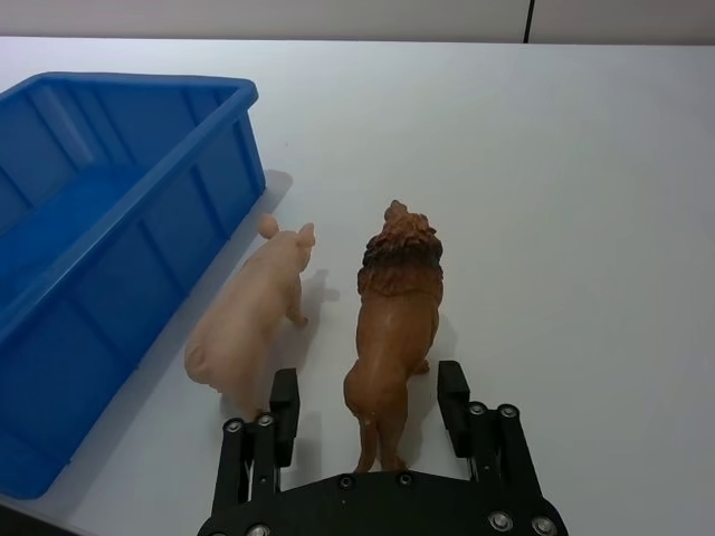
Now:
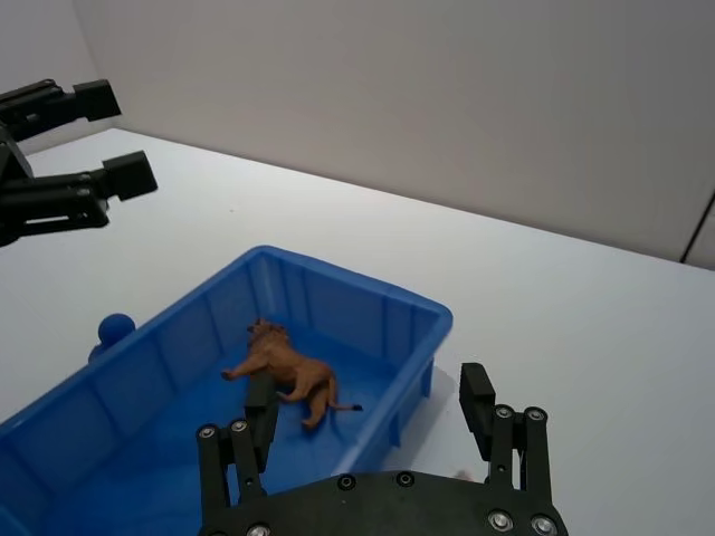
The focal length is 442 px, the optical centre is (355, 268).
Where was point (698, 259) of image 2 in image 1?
[539, 36]
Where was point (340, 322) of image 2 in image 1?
[157, 143]
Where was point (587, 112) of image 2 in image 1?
out of view
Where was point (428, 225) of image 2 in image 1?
[269, 58]
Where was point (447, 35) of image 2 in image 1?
out of view
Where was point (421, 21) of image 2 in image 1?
out of view
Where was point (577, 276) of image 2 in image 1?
[421, 70]
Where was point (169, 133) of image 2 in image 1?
out of view
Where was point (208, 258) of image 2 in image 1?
hidden
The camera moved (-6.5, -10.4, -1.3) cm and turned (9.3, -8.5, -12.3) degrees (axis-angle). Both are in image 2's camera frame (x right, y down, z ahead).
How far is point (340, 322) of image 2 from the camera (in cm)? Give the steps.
In image 1: (157, 143)
Lens distortion: small
Corrected for the turn = (157, 143) rotated by (-9.3, 8.5, 12.3) degrees = (257, 192)
Disparity in y = 192 - 322 = -130 px
Pixels from centre = 192 - 268 = -76 px
Depth = (focal length * move down - pixels from centre * move ahead) / disparity = (442 * (-10.4) - (-76) * (-1.3)) / (-130) = (-4596.8 - 98.8) / (-130) = -4695.6 / (-130) = 36.1 cm
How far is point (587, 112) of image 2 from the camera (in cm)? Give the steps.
In image 1: out of view, so can't triangulate
Estimated depth ≈ 43.2 cm
